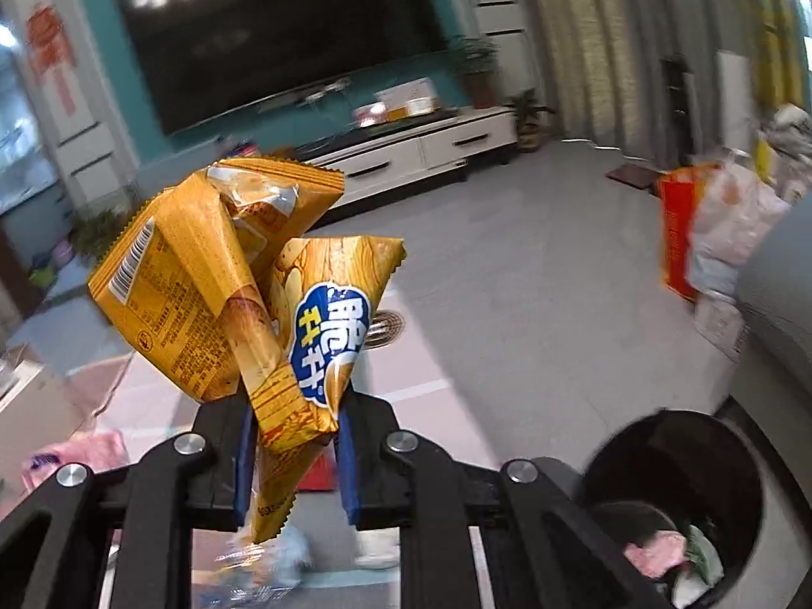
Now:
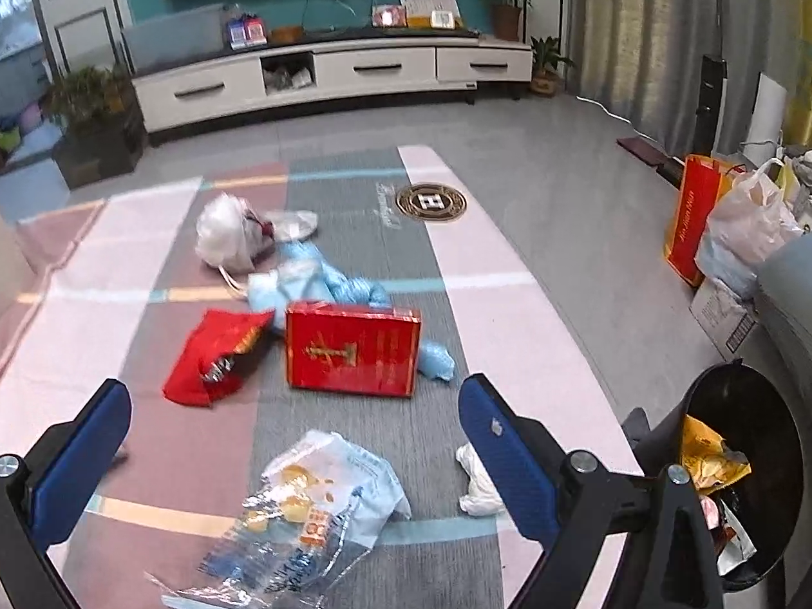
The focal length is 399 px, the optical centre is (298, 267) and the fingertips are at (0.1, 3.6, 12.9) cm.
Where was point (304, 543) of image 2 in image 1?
[256, 585]
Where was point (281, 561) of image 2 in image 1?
[241, 594]
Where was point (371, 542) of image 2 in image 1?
[292, 583]
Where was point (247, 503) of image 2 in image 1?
[218, 559]
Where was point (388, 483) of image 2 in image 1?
[296, 545]
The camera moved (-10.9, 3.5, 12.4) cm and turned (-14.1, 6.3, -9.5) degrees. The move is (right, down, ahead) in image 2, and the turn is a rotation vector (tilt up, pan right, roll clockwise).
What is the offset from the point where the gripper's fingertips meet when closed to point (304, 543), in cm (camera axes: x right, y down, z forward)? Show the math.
Match in image 1: (256, 585)
Lens distortion: too large to triangulate
Depth ≈ 18.6 cm
Right of the camera ≈ 0.4 cm
Down from the camera ≈ 15.7 cm
From the fingertips = (right, down, depth) − fingertips = (0.4, 15.7, 18.6) − (0.1, 3.6, 12.9) = (0.3, 12.1, 5.7) cm
Would the fingertips close on that exact spot? no
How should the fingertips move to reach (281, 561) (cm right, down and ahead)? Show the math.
Match in image 1: (241, 594)
Lens distortion: too large to triangulate
Depth ≈ 18.2 cm
Right of the camera ≈ -1.0 cm
Down from the camera ≈ 16.8 cm
From the fingertips = (right, down, depth) − fingertips = (-1.0, 16.8, 18.2) − (0.1, 3.6, 12.9) = (-1.1, 13.2, 5.3) cm
Would the fingertips close on that exact spot? no
